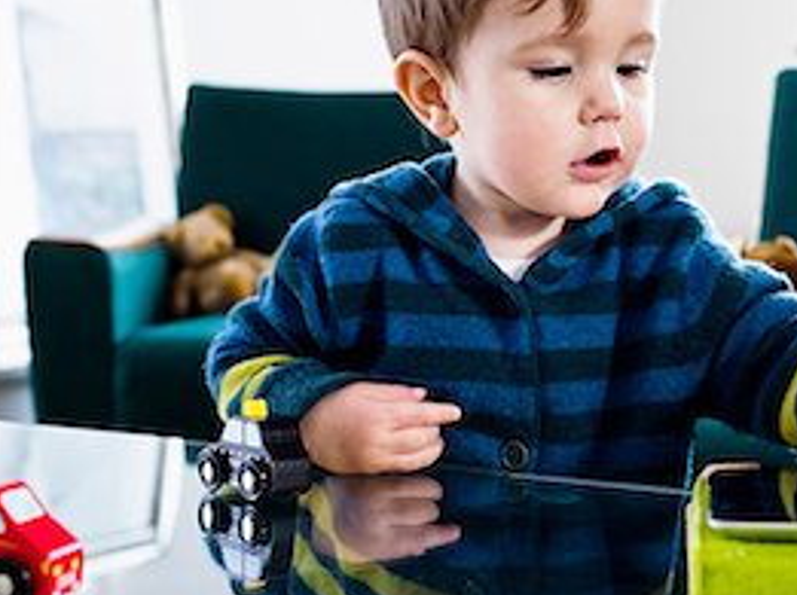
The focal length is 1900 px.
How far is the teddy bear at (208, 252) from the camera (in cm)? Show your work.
Edge pixels: (212, 202), (212, 314)
Physical size ≈ 17.8 cm
Size in pixels = 314 - 202 = 112 px
Depth = focal length · physical size / size in pixels = 1900 · 17.8 / 112 = 302.0 cm
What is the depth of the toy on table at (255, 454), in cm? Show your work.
Edge pixels: (197, 470), (314, 470)
Physical size ≈ 6.2 cm
Size in pixels = 314 - 197 = 117 px
Depth = focal length · physical size / size in pixels = 1900 · 6.2 / 117 = 100.7 cm
